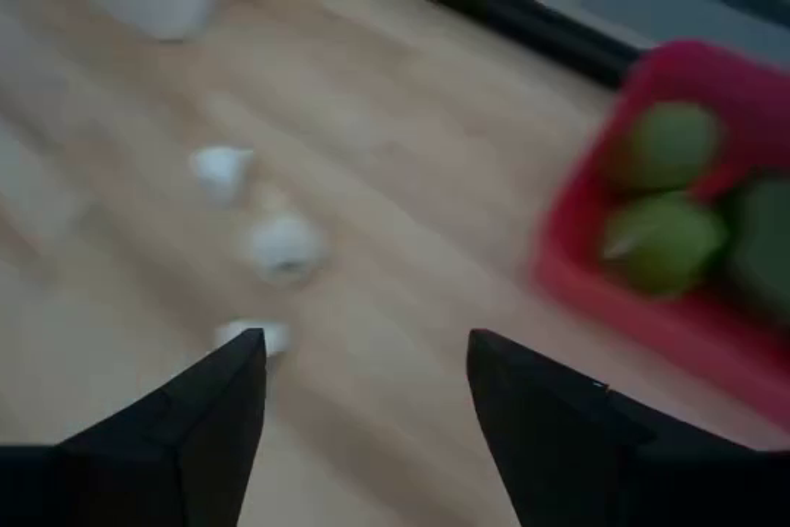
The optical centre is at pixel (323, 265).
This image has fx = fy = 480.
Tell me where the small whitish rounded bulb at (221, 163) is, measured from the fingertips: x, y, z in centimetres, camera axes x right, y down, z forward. (-7.6, -8.2, 18.3)
